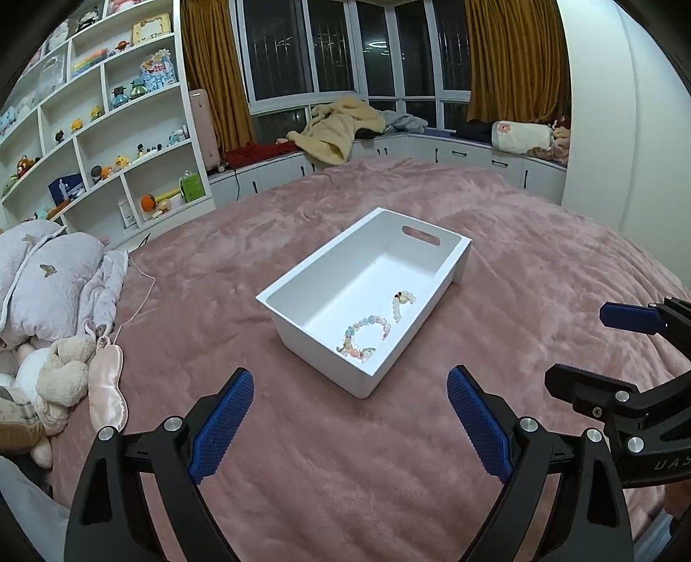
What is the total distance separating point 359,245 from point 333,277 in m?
0.076

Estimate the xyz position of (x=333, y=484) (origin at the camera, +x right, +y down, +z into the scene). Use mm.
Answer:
(-18, 215, 252)

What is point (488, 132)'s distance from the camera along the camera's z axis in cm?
152.3

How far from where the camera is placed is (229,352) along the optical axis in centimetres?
38.8

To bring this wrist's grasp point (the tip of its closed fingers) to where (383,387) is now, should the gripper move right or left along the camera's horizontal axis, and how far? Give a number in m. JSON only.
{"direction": "right", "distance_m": 0.047}

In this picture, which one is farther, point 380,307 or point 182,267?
point 182,267

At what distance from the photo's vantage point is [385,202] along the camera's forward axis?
688 millimetres

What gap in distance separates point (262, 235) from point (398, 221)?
0.434m

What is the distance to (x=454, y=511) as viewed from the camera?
20.8 centimetres

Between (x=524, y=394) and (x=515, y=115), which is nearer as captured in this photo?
(x=524, y=394)

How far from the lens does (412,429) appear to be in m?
0.292

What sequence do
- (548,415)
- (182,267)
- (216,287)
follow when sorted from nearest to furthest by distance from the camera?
(548,415), (216,287), (182,267)

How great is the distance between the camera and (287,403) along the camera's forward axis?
329 mm

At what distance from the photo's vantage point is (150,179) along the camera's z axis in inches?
35.43

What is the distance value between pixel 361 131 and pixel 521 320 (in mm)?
1946

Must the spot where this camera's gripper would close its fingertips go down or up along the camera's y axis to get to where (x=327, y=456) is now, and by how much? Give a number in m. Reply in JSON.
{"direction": "down", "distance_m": 0.155}

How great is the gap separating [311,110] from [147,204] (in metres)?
1.784

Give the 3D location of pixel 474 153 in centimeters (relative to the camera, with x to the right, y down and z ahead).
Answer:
(95.9, -109.8, 163.0)

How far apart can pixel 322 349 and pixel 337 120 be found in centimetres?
212.3

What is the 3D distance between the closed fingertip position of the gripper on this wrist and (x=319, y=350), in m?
0.174

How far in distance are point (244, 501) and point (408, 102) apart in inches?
134.57

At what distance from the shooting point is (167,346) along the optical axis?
382 mm

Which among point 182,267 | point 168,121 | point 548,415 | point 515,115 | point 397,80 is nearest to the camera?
point 548,415

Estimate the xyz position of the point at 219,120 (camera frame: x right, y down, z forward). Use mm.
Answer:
(-896, -1235, 1378)

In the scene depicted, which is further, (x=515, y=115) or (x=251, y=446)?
(x=515, y=115)

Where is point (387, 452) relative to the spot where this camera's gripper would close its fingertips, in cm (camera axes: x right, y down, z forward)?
(4.6, 14.9, 14.5)

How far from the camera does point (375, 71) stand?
2.096 metres
